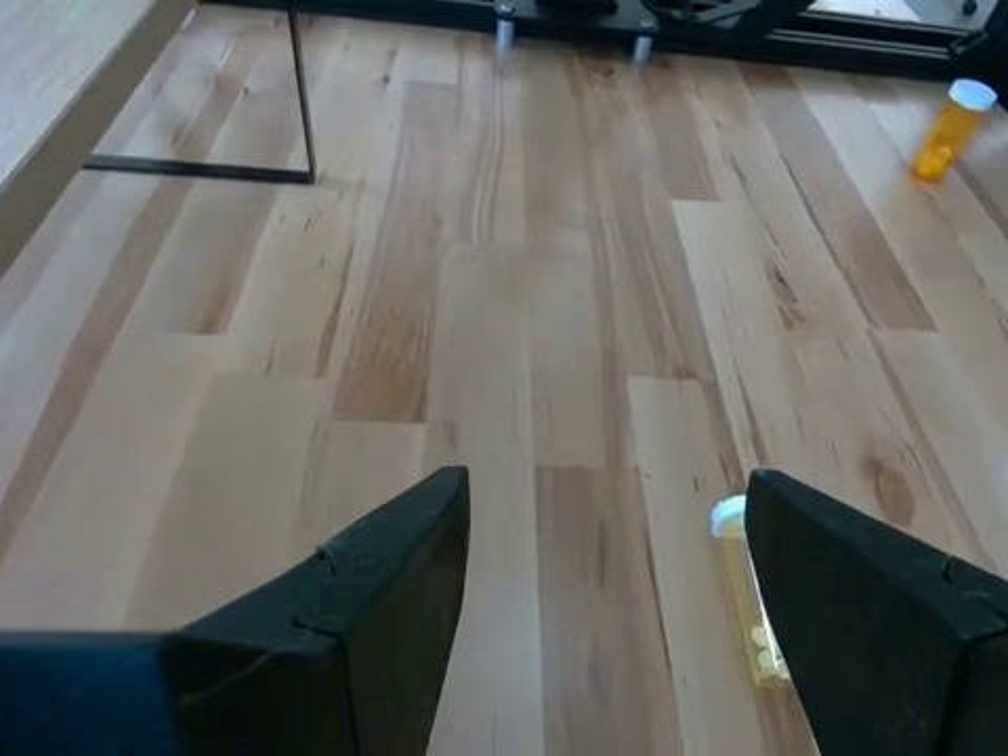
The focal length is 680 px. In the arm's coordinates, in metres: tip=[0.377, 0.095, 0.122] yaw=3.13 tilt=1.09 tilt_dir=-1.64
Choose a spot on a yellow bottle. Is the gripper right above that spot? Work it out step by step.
Yellow bottle: pixel (744, 616)
Where the gripper would land: (546, 738)
Error right in the image ≈ 0.071 m
Error up in the image ≈ 0.042 m
Image right, in the arm's axes = (cos(yaw), sin(yaw)) = (cos(3.13), sin(3.13)) = (-1.000, 0.012)
Image up, in the arm's axes = (-sin(yaw), cos(yaw)) = (-0.012, -1.000)
Move = error right × image right + error up × image up = 0.071 × (-1.000, 0.012) + 0.042 × (-0.012, -1.000) = (-0.072, -0.041) m
New position = tip + move = (0.377, 0.095) + (-0.072, -0.041) = (0.305, 0.054) m
Length of the move = √((-0.072)² + (-0.041)²) = 0.083 m
Lined up (within 0.02 m)? 0.083 ≥ 0.02, so no
